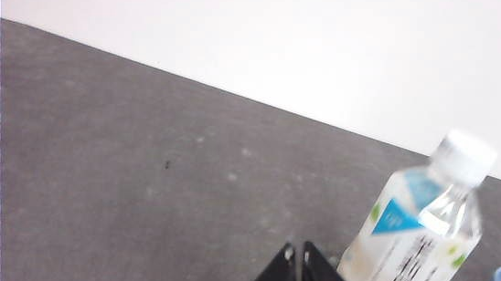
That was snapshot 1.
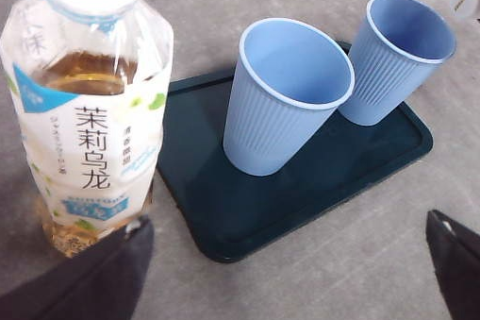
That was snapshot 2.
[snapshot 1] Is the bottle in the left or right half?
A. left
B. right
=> B
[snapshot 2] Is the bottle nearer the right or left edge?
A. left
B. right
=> A
